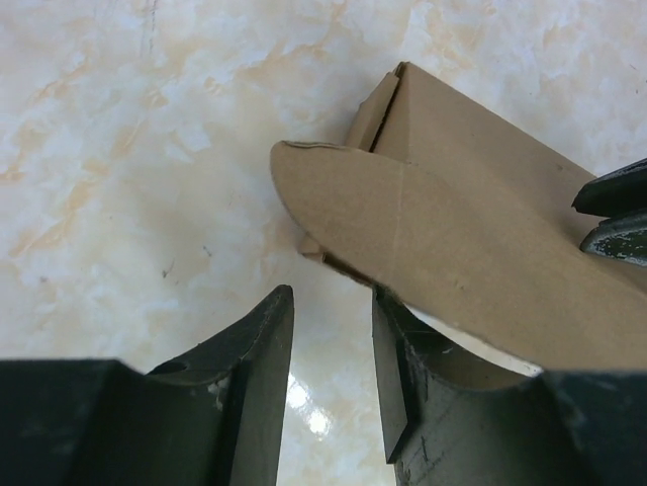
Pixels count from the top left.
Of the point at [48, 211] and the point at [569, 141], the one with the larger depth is the point at [569, 141].
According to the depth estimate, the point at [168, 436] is 5 centimeters from the camera.
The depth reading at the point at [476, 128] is 18 centimeters.
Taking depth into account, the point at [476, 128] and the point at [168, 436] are 17 centimeters apart.
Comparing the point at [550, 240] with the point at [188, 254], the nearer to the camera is the point at [550, 240].
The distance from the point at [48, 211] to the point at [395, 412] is 19 centimeters.
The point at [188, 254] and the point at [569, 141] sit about 26 centimeters from each other.
